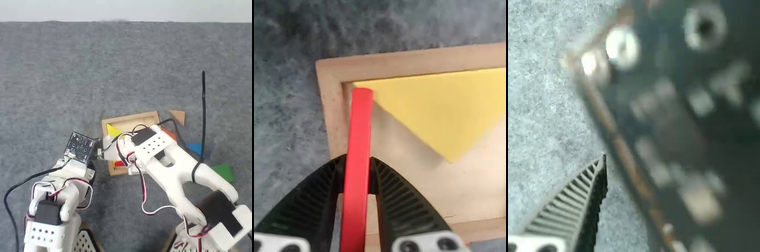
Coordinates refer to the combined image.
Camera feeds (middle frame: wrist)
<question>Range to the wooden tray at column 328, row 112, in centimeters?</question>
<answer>11.5</answer>
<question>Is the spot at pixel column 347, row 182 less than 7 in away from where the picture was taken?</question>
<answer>yes</answer>
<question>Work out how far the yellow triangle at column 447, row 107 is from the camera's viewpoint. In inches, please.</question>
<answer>4.9</answer>
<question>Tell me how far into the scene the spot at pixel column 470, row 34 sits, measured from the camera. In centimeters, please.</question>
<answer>12.0</answer>
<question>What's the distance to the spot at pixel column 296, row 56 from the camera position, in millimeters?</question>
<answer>109</answer>
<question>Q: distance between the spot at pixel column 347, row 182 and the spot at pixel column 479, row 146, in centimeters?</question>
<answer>8.5</answer>
